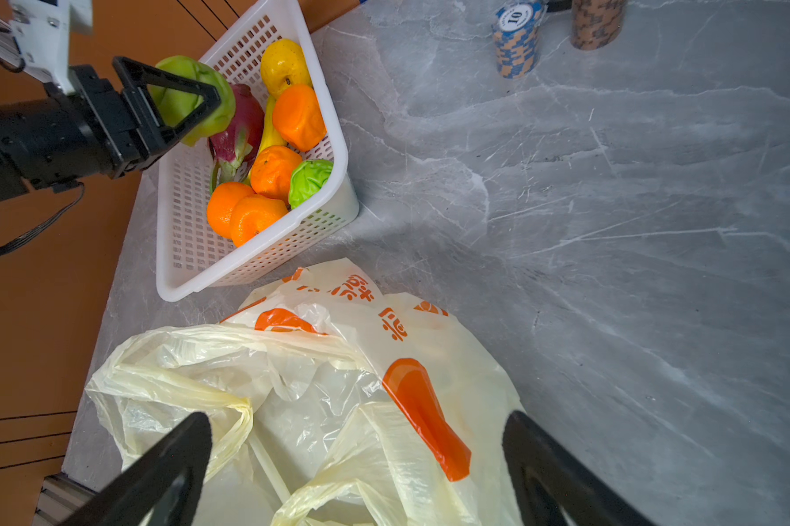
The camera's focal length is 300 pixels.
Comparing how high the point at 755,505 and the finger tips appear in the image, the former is lower.
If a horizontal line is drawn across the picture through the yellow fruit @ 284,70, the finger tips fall below it.
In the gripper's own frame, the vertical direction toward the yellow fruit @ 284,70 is up.
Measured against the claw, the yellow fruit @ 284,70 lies left.
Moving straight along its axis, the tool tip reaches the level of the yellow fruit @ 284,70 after 406 mm.
